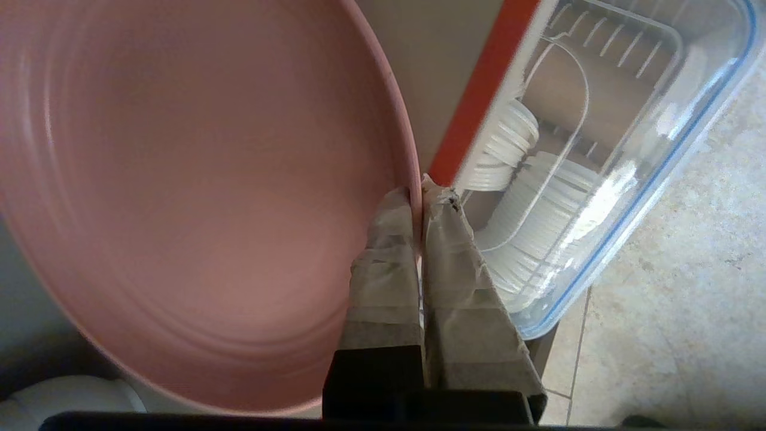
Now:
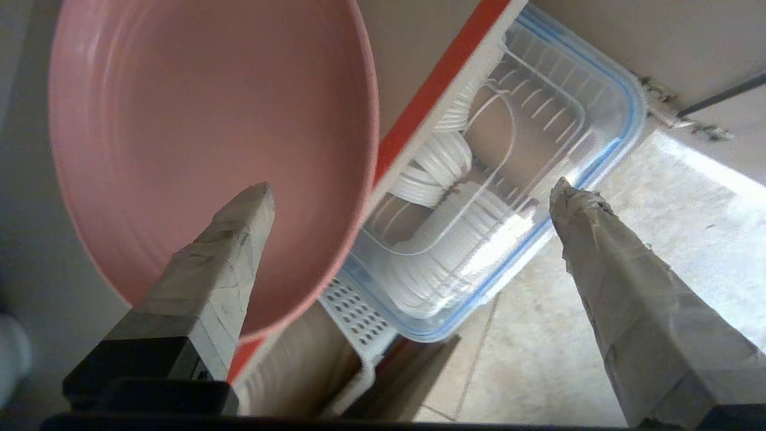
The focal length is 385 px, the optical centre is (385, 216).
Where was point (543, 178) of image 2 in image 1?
[636, 128]
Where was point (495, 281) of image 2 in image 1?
[598, 260]
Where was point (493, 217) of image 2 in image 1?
[580, 190]
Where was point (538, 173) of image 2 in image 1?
[630, 124]
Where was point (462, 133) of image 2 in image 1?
[519, 99]
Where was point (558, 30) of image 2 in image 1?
out of view
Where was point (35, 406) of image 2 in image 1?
out of view
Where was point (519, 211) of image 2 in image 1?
[611, 175]
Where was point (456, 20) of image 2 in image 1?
out of view
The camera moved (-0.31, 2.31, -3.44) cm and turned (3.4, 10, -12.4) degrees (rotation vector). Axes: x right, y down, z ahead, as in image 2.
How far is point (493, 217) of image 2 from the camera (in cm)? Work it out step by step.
Match in image 1: (580, 190)
Lens distortion: small
With the camera's turn undone = (580, 190) rotated by (-3.4, -10, 12.4) degrees = (501, 246)
Disparity in y = 246 - 217 = 29 px
Pixels from centre = 246 - 216 = 30 px
Depth = (focal length * move down - pixels from centre * move ahead) / disparity = (385 * 2.31 - 30 * (-3.44)) / 29 = (889.35 - (-103.2)) / 29 = 992.55 / 29 = 34.2 cm
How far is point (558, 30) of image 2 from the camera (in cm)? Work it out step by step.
Match in image 1: out of view, so can't triangulate
Depth by eye ≈ 30.0 cm
